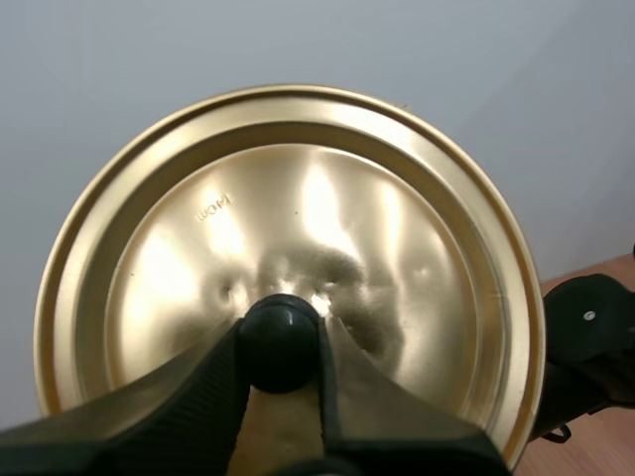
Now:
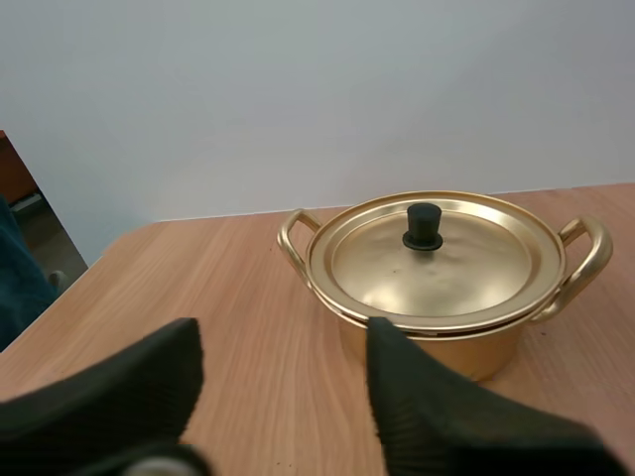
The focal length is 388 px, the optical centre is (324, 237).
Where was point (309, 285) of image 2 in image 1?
out of view
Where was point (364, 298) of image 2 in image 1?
out of view
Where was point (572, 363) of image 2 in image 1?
out of view
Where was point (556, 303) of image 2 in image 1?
out of view
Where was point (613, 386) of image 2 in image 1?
out of view
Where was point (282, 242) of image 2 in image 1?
out of view
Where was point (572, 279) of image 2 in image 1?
out of view
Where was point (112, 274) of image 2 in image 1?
out of view
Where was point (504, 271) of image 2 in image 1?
out of view
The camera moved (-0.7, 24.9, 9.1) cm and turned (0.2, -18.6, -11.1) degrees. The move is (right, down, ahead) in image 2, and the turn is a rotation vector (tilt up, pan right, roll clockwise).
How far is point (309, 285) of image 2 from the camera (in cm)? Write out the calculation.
Same point in image 1: out of view, so can't triangulate
Depth by eye ≈ 26.1 cm
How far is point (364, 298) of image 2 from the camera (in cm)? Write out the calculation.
Same point in image 1: out of view, so can't triangulate
Depth by eye ≈ 23.7 cm
